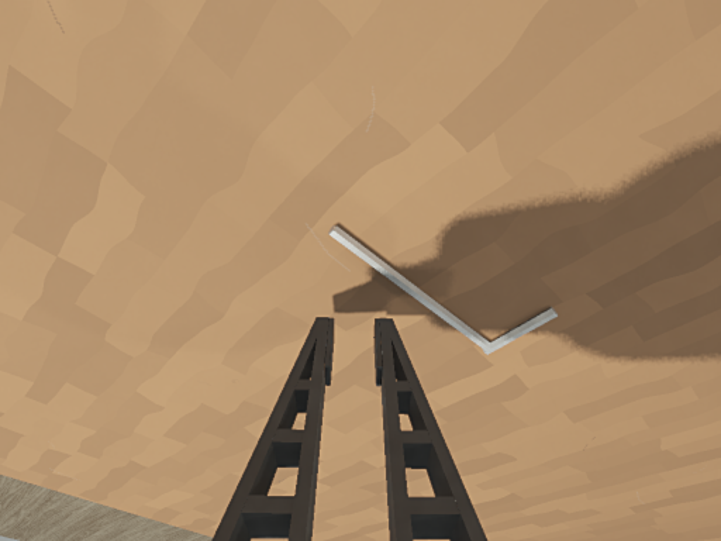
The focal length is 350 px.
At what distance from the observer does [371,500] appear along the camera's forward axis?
24.4 centimetres

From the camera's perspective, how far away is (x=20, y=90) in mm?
89

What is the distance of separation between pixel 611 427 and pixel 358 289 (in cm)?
15.2

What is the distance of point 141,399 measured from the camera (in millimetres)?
176

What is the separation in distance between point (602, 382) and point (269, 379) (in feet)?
0.48

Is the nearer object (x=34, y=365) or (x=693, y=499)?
(x=34, y=365)

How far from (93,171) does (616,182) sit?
14.8 centimetres

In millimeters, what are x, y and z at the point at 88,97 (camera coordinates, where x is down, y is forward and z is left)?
(-44, 90, 69)

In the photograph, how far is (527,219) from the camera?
10.6 centimetres

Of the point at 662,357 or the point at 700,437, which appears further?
the point at 700,437

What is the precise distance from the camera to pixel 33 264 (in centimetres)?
12.4

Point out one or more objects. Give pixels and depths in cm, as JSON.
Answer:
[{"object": "hex key", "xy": [434, 305], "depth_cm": 12.5}]

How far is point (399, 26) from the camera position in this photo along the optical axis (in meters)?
0.08

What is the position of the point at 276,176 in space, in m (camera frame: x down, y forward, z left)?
(-0.027, 0.101, 0.024)

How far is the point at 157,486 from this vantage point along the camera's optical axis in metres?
0.24

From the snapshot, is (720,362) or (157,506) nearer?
(720,362)

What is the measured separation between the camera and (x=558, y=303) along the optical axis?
0.13 metres

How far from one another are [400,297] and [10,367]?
0.598 feet
